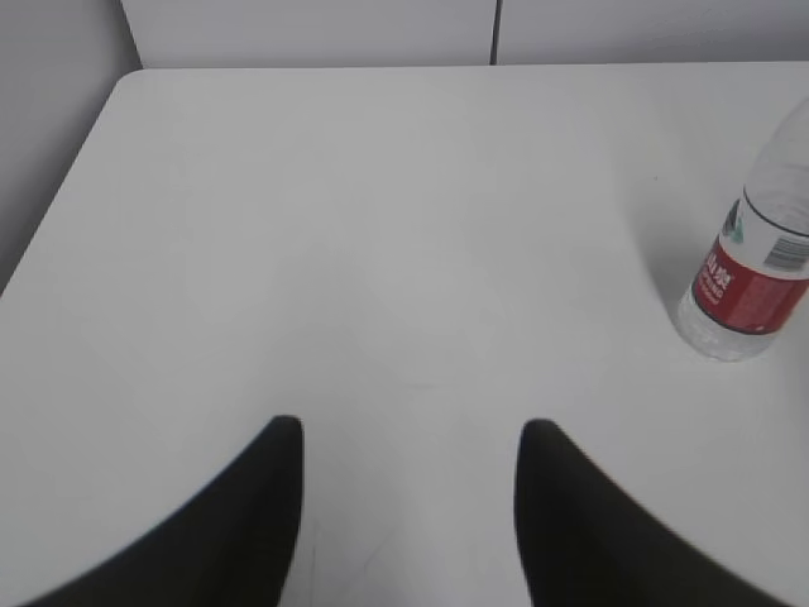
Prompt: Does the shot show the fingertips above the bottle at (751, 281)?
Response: no

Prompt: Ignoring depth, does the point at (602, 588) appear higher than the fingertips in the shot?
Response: no

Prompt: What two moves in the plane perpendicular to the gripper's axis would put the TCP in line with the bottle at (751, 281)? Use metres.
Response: right by 0.200, down by 0.059

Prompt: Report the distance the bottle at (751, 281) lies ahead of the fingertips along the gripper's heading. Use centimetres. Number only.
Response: 24.5

